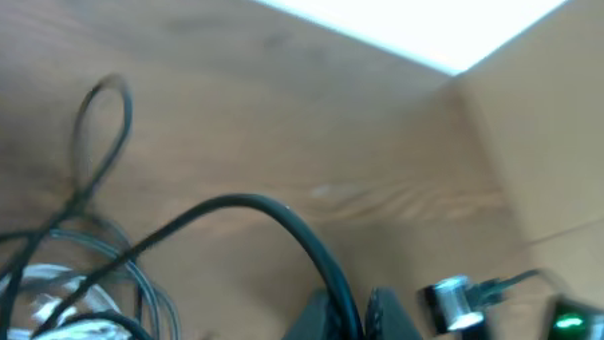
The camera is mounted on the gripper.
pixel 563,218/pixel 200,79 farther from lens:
pixel 563,218
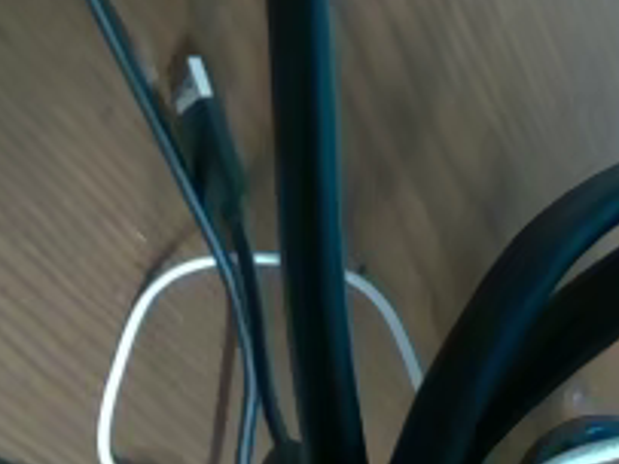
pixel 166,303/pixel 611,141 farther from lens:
pixel 611,141
